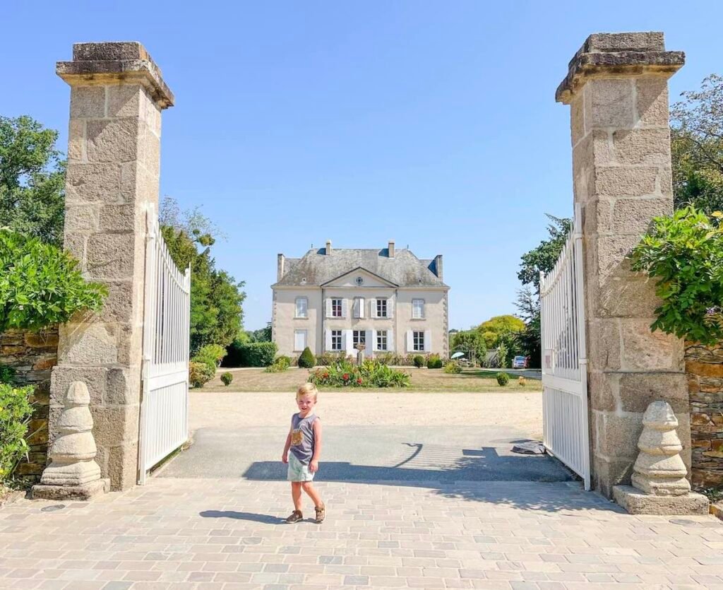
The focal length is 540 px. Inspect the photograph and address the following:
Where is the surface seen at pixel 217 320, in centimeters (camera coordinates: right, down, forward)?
(-817, 144, 3059)

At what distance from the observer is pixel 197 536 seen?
3.55 m

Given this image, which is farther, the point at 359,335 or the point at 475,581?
the point at 359,335

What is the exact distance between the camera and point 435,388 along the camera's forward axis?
57.9 feet

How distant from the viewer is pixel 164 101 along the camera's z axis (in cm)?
546

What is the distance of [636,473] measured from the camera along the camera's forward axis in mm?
4340

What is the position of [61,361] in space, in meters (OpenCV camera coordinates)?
(-2.66, 0.59, 4.77)

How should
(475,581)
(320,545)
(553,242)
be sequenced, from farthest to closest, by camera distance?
(553,242)
(320,545)
(475,581)

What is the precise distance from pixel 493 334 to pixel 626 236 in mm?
37892

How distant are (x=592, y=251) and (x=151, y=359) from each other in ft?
13.6

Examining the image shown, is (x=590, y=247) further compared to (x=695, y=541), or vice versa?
(x=590, y=247)

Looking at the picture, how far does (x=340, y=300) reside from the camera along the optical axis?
3575 centimetres

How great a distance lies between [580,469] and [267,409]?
26.3 feet

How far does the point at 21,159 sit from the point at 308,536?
91.5ft

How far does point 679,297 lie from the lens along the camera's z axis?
164 inches

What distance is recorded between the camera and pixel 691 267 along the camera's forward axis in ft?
13.2

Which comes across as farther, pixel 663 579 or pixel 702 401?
pixel 702 401

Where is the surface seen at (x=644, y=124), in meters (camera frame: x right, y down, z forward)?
(2.52, -1.52, 4.79)

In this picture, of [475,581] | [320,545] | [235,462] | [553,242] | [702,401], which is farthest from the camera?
[553,242]

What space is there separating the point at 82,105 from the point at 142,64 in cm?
71

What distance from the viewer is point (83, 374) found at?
4.71 metres

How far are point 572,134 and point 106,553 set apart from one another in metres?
5.25

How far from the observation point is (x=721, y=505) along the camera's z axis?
161 inches
